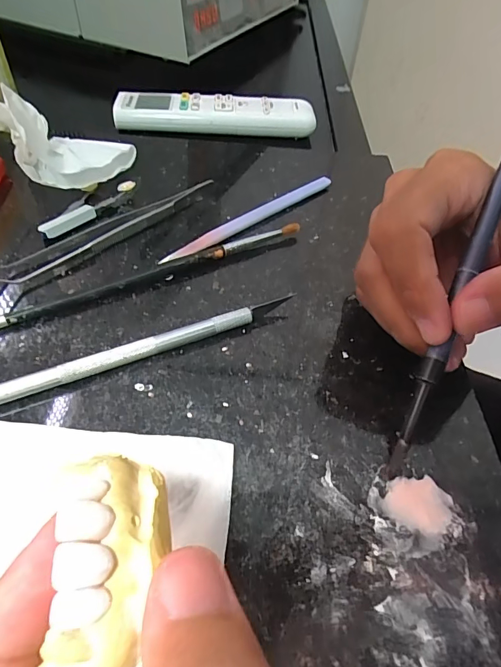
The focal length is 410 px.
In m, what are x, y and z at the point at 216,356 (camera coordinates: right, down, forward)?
(-0.016, 0.011, 0.189)

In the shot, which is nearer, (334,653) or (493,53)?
(334,653)

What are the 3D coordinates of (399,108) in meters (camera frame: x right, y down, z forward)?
(0.373, -0.563, 1.032)

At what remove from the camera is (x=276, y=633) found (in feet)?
0.41

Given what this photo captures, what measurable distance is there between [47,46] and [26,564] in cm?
57.2

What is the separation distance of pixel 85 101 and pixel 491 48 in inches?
39.71

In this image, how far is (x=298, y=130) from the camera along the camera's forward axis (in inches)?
14.57

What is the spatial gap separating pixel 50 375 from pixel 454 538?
16.4cm

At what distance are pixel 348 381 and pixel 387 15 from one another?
3.381ft

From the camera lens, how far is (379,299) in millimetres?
169

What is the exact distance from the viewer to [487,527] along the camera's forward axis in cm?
14.7

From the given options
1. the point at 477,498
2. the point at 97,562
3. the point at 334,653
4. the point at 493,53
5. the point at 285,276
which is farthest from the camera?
the point at 493,53

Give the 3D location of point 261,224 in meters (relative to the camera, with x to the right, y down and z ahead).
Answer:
(0.007, -0.067, 0.255)

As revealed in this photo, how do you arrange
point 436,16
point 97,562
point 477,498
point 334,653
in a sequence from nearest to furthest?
1. point 97,562
2. point 334,653
3. point 477,498
4. point 436,16

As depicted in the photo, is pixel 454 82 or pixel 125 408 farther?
pixel 454 82

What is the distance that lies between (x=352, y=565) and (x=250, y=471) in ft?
0.15

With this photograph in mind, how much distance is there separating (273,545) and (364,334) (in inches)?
4.20

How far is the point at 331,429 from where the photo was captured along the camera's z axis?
0.17m

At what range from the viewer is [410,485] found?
15.5cm

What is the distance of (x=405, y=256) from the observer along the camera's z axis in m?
0.15

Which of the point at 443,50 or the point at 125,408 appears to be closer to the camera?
the point at 125,408

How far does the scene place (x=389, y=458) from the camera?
16.1 cm

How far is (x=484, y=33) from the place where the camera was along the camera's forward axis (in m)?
0.97
